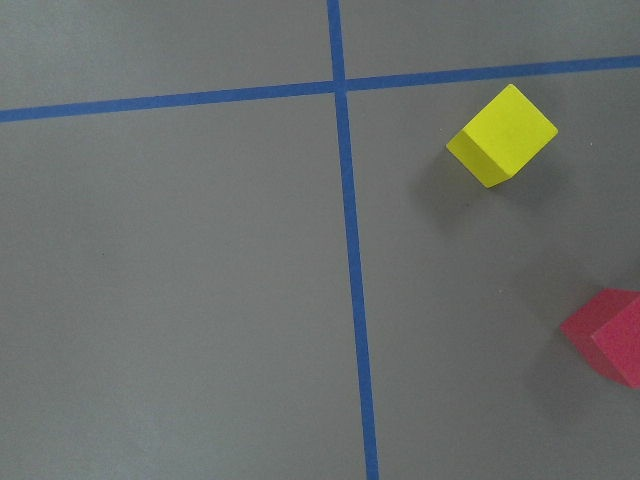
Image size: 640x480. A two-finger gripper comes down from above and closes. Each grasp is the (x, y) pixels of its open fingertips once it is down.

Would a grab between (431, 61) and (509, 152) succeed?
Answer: No

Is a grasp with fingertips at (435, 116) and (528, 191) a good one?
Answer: Yes

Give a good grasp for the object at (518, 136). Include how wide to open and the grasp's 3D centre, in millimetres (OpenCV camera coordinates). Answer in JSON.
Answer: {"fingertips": [[473, 105], [527, 167]], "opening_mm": 61, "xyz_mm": [134, -79, 347]}

